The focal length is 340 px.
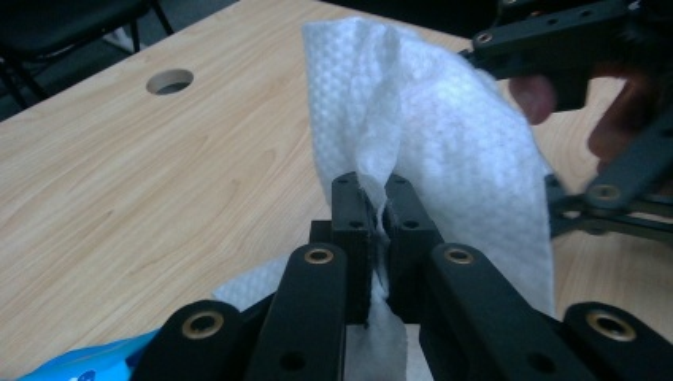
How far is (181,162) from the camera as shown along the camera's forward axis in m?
0.289

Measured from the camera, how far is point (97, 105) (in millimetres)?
347

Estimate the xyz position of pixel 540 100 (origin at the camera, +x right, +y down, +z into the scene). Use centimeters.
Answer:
(8.4, -3.6, 13.9)

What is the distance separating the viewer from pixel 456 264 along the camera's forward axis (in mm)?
69

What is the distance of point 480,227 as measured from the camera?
0.093 meters

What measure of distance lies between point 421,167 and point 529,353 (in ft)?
0.177

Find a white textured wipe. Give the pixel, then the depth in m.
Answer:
[432, 127], 0.092 m

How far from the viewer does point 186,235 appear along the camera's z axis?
0.796 ft

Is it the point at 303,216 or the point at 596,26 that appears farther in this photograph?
the point at 303,216

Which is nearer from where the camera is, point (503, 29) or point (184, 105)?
point (503, 29)

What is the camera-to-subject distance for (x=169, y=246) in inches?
9.32

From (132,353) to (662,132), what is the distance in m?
0.199

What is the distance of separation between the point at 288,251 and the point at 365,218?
0.517ft

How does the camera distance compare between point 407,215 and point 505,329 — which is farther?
point 407,215

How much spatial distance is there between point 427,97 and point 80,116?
0.369 meters

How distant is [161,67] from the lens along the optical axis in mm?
388

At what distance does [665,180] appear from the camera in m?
0.091

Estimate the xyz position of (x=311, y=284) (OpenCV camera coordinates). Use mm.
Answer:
(-4, 18, 64)
